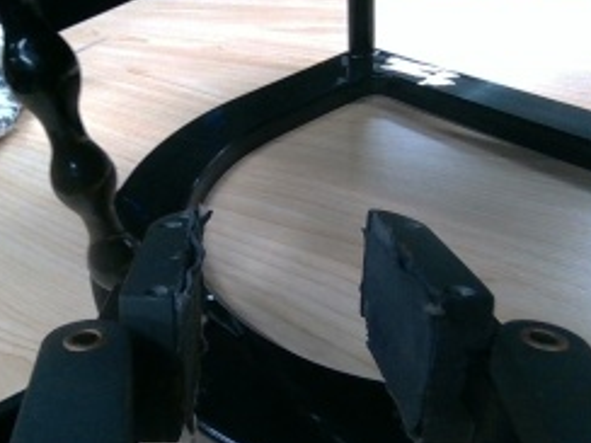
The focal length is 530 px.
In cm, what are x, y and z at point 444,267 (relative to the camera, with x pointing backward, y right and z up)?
(-8.2, 2.2, -0.7)

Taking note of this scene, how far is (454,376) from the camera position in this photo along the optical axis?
0.251ft

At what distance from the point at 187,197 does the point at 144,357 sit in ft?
0.57

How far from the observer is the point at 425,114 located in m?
0.30

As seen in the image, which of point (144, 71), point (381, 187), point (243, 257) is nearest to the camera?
point (243, 257)

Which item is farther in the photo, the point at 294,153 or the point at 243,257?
the point at 294,153

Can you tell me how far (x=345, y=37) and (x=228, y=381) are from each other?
12.86 inches

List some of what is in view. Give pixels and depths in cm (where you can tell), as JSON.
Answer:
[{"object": "black base ring", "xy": [405, 105]}, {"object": "beaded black post", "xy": [56, 117], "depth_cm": 11.4}]

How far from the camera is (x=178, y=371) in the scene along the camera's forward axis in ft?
0.24

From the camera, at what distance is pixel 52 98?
0.11 metres

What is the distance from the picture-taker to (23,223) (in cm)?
25.2

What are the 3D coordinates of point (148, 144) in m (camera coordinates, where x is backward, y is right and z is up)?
(-0.304, -0.087, 0.046)

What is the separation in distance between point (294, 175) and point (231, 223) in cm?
4.6

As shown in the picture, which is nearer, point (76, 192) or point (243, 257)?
point (76, 192)

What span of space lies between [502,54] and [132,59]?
0.28 meters

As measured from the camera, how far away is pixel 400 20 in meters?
0.43

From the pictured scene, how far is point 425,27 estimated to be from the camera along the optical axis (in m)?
0.41

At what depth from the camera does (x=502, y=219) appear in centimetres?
22.6
